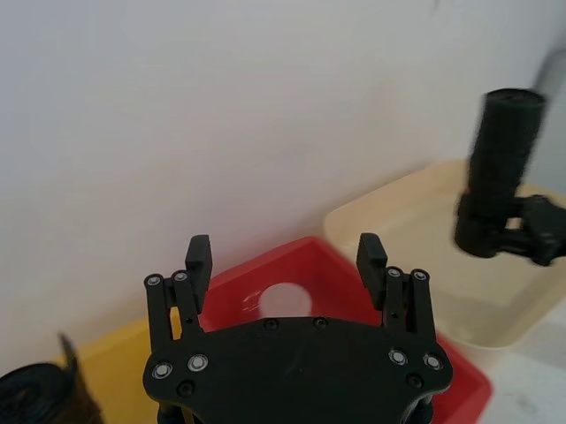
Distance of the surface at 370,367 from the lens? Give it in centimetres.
10.3 cm
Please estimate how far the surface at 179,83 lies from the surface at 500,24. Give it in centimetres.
59.8 cm
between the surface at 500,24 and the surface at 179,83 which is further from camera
The surface at 500,24
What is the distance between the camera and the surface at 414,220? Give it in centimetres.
62.6 cm
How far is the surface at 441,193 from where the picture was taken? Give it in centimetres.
65.4 cm
